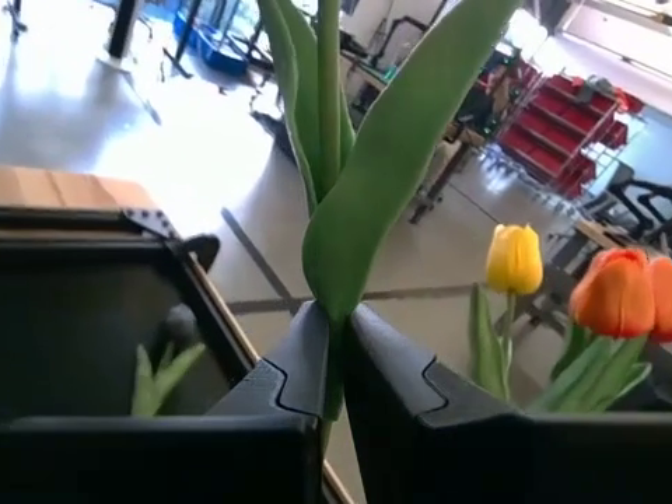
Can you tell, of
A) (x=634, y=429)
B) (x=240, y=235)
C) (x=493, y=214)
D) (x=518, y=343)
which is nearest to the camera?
(x=634, y=429)

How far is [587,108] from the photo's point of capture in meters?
5.298

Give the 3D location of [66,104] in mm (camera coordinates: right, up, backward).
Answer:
(-1587, 871, -2529)

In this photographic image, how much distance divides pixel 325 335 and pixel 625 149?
20.016 feet

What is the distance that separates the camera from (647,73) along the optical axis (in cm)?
501.0

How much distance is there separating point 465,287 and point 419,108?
3.246 m

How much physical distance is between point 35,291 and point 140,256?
0.417ft

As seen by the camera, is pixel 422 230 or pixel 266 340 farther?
pixel 422 230

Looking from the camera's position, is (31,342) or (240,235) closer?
(31,342)

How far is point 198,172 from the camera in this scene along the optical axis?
267.5cm

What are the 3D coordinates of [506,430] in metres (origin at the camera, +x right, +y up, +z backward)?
(0.015, -0.015, -0.040)

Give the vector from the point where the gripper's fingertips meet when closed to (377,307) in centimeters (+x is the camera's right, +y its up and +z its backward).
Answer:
(21.0, -27.3, -232.5)

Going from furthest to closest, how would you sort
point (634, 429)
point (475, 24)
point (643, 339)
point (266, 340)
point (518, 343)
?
point (518, 343) → point (266, 340) → point (643, 339) → point (475, 24) → point (634, 429)

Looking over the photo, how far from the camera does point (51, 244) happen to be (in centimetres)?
45.6

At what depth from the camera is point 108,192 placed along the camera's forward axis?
60.8 centimetres

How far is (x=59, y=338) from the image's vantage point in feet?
1.290

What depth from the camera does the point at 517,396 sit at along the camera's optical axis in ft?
7.839

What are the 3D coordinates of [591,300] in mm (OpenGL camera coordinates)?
(120, -23, -225)

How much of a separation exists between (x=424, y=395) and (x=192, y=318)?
42.3cm

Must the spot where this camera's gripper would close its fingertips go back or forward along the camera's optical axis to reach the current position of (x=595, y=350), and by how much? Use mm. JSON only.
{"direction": "forward", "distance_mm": 132}

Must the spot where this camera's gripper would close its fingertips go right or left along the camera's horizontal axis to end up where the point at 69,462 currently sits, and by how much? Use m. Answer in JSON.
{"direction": "left", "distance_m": 0.021}

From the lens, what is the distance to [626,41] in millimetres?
5100

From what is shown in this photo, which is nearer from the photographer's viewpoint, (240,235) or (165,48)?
(240,235)

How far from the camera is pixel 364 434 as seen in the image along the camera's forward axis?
0.270 ft

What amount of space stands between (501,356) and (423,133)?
0.233m

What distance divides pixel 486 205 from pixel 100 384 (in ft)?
16.737

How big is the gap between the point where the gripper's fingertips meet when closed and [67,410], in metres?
0.339
